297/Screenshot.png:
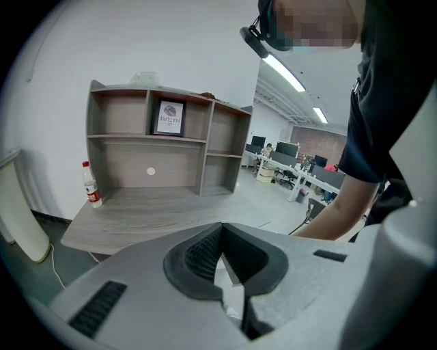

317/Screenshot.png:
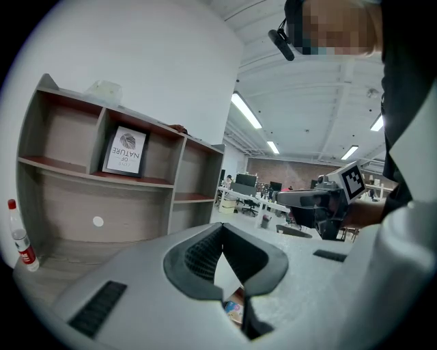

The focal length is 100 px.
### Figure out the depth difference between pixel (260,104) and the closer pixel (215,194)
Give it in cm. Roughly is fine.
About 137 cm further away.

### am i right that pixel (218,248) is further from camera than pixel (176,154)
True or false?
false

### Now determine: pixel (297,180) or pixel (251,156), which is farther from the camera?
Pixel (251,156) is the more distant one.

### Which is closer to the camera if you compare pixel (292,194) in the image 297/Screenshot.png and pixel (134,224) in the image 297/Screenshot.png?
Pixel (134,224) in the image 297/Screenshot.png, I think.

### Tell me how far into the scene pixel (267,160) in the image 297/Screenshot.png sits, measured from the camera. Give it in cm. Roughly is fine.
Close to 249 cm.

